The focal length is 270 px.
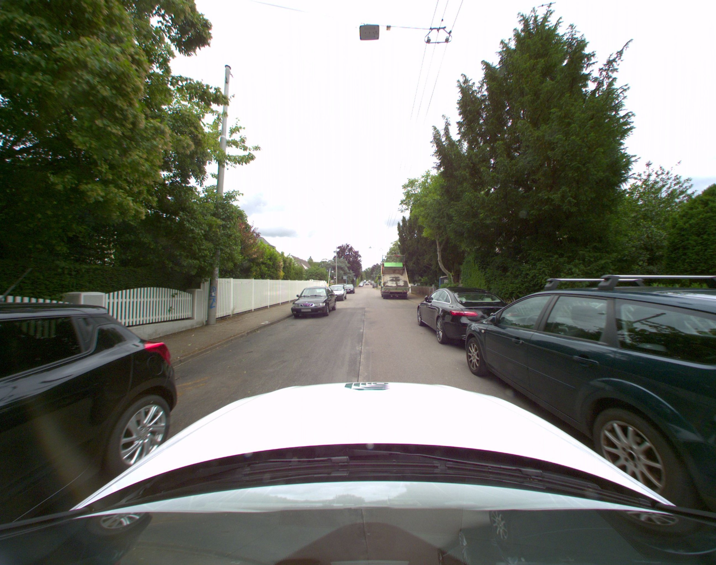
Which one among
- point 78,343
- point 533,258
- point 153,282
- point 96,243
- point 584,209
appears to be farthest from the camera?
point 533,258

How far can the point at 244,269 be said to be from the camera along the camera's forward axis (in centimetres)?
1335

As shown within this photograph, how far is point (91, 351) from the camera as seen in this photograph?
2036 mm

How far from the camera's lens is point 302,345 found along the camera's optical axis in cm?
688

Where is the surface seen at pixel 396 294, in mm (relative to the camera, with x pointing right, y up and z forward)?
(3135, -1219, 24875)

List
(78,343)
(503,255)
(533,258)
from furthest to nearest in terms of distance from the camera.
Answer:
1. (503,255)
2. (533,258)
3. (78,343)

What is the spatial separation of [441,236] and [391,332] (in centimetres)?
1617

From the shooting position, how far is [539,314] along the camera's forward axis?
3055mm

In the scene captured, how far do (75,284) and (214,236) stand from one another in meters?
3.60

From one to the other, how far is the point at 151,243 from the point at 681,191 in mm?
17481

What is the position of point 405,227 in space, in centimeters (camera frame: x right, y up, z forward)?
(417, 521, 2641)

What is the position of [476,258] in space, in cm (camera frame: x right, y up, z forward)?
(578, 112, 1357)

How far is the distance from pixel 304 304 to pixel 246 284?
3101 mm

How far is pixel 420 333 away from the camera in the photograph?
8.14 metres

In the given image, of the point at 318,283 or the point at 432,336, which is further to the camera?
the point at 318,283

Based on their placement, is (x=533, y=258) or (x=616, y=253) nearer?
(x=616, y=253)

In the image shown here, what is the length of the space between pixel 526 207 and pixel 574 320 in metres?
8.45

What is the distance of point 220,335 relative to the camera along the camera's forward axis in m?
7.71

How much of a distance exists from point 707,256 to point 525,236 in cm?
515

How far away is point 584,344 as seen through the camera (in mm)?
2353

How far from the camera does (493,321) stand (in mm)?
3802

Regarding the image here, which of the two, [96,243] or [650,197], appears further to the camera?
[650,197]

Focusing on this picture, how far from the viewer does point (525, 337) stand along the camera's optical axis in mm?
3148
